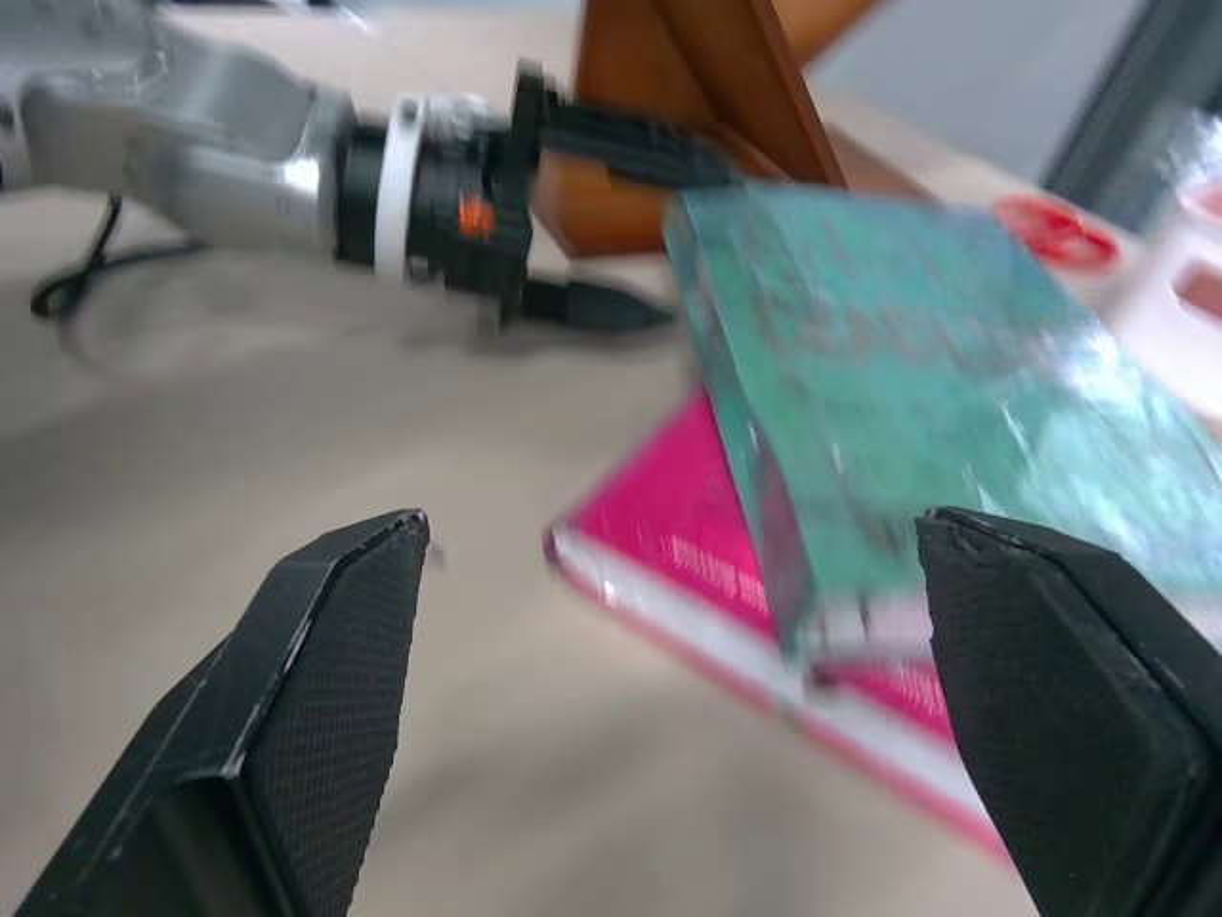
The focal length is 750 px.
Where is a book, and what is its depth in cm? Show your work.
Location: (902, 367)
Opposite edges: (719, 425), (1182, 405)
Apparent span = √((1182 − 719)² + (425 − 405)²) = 463 px
True span ≈ 15.7 cm
Depth = focal length × true span ÷ apparent span = 750 × 15.7 ÷ 463 = 25.4 cm
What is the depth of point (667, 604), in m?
0.210
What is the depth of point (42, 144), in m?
0.218
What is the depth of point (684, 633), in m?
0.205
